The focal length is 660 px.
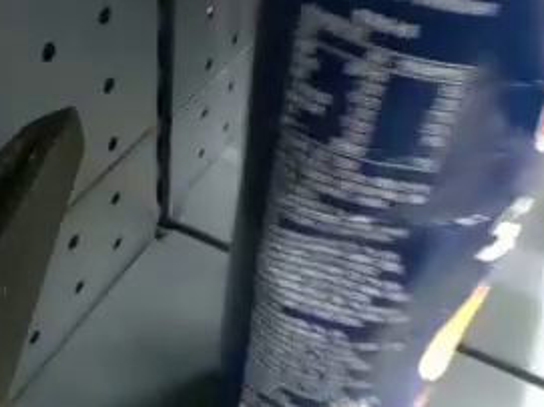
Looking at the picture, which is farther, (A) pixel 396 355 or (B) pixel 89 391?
(B) pixel 89 391

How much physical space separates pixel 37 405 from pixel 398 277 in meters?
0.140

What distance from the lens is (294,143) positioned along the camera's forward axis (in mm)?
121

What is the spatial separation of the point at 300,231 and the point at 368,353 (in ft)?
0.117

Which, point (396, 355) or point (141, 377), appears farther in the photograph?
point (141, 377)

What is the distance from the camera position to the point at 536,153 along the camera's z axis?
0.384 ft

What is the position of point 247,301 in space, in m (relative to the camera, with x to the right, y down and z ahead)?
(-0.006, 0.023, 0.156)

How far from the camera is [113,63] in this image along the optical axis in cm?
20.4

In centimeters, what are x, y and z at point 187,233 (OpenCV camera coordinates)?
(-3.6, 1.3, 28.1)

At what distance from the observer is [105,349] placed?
23.4cm

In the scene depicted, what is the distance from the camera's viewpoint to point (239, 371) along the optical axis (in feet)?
0.568

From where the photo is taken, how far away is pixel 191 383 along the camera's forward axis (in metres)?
0.228

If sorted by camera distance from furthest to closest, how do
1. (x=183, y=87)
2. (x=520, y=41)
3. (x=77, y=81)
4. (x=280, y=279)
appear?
(x=183, y=87) > (x=77, y=81) > (x=280, y=279) > (x=520, y=41)

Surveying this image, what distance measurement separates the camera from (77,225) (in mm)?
218

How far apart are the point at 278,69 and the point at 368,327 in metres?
0.060

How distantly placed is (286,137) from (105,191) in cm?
12.2

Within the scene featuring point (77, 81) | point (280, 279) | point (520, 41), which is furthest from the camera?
point (77, 81)

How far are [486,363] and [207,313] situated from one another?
107 millimetres

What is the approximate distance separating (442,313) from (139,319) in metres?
0.136

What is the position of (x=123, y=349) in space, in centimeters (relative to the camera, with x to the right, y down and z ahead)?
(-5.2, 5.2, 23.5)

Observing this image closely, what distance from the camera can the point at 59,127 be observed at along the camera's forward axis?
0.380 ft

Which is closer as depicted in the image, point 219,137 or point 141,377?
point 141,377

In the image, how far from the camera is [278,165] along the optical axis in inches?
5.00
